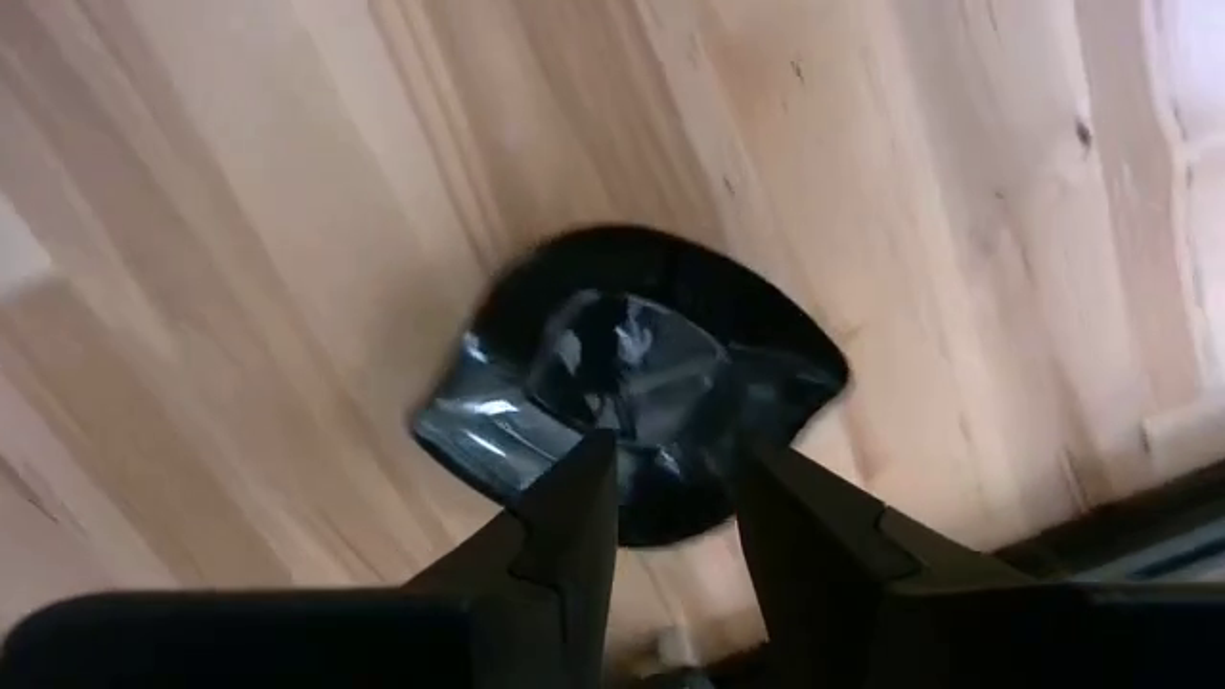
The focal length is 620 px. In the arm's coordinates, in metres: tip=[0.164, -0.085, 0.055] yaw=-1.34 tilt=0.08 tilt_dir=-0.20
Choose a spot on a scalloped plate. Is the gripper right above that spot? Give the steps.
Scalloped plate: pixel (623, 404)
Going straight down, the gripper lands at: (655, 351)
Error right in the image ≈ -0.009 m
Error up in the image ≈ -0.015 m
Image right, in the arm's axes = (cos(yaw), sin(yaw)) = (cos(-1.34), sin(-1.34)) = (0.229, -0.973)
Image up, in the arm's axes = (-sin(yaw), cos(yaw)) = (0.973, 0.229)
Move = error right · image right + error up · image up = -0.009 · (0.229, -0.973) + (-0.015) · (0.973, 0.229) = (-0.017, 0.005) m
Target = tip + move = (0.164, -0.085) + (-0.017, 0.005) = (0.147, -0.080) m
Distance to move = √((-0.017)² + 0.005²) = 0.018 m
Lined up (within 0.02 m)? 0.018 < 0.02, so yes
